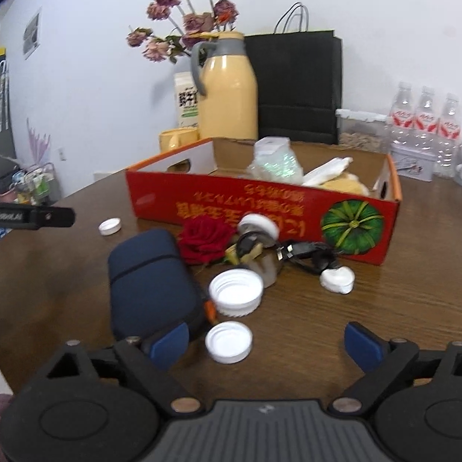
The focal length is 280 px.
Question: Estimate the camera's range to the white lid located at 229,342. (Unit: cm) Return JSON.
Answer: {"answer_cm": 17.8}

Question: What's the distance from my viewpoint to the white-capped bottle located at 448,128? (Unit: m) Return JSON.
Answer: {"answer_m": 0.509}

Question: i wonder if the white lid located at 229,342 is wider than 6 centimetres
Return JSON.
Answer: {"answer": false}

